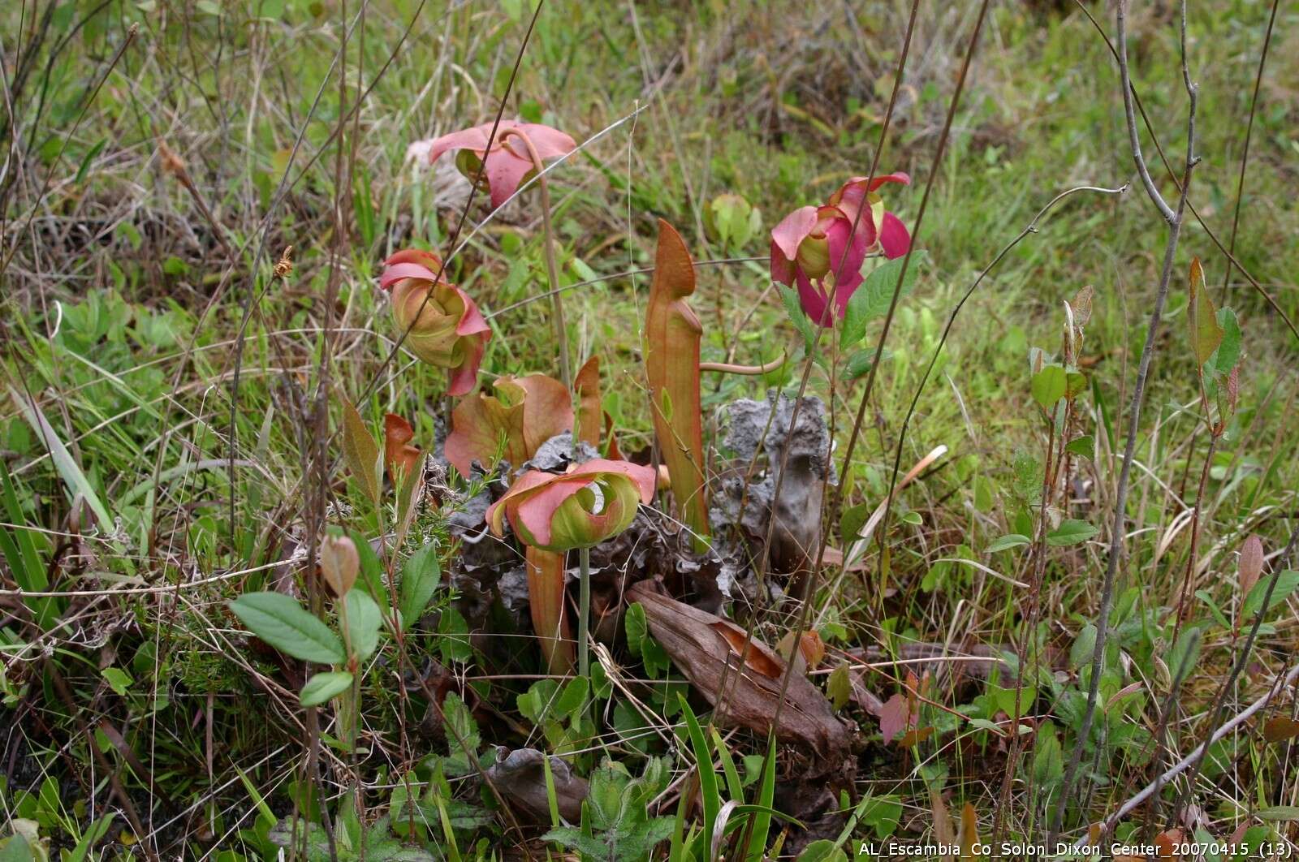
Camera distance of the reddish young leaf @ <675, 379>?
approx. 56 cm

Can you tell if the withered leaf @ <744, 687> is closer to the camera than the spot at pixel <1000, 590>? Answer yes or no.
yes

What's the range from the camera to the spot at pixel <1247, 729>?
approx. 55 cm

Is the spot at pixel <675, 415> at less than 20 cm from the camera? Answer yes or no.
no

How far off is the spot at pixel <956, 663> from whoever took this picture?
approx. 57 cm

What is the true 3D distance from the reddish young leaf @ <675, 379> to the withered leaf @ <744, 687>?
approx. 13 cm

